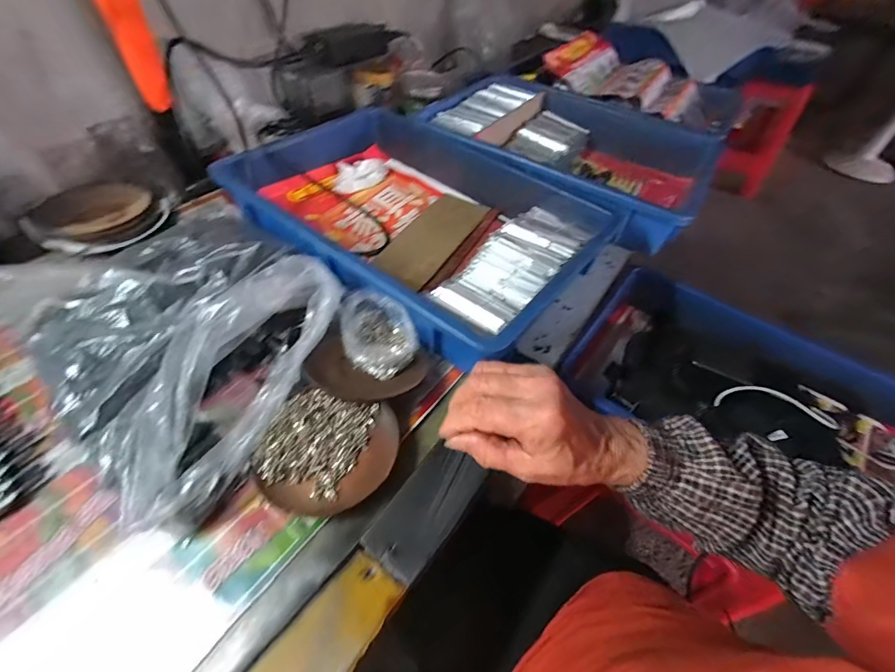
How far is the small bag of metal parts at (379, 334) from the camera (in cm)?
37.9
